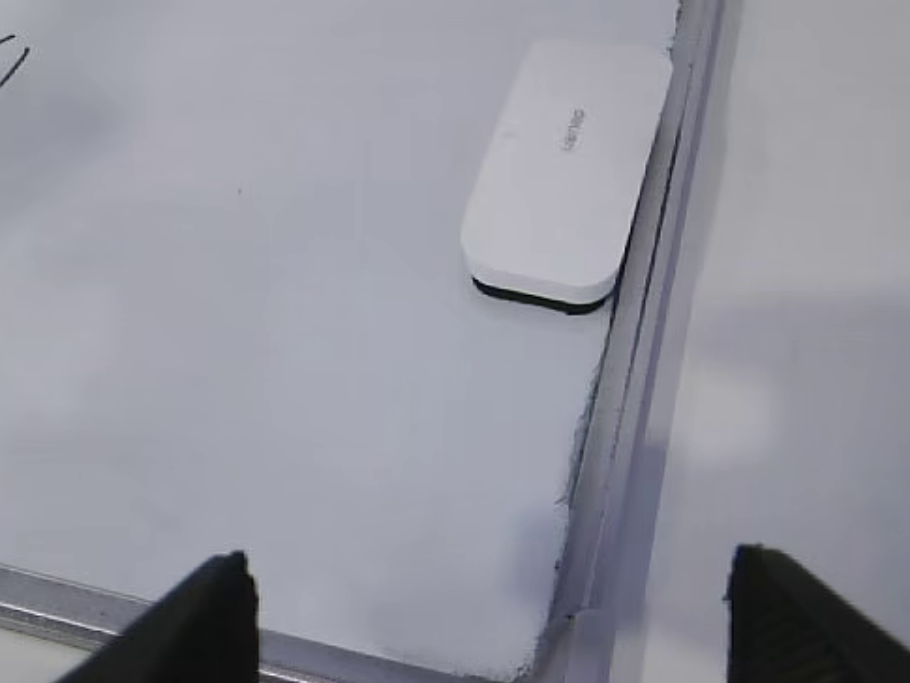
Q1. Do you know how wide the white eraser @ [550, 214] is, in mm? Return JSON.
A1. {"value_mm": 62}

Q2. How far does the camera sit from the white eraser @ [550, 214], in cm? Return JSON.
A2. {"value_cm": 35}

